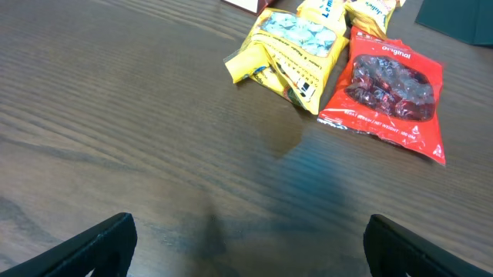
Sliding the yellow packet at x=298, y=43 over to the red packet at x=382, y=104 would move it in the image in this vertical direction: down.
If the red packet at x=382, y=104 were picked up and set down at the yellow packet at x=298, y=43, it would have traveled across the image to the left.
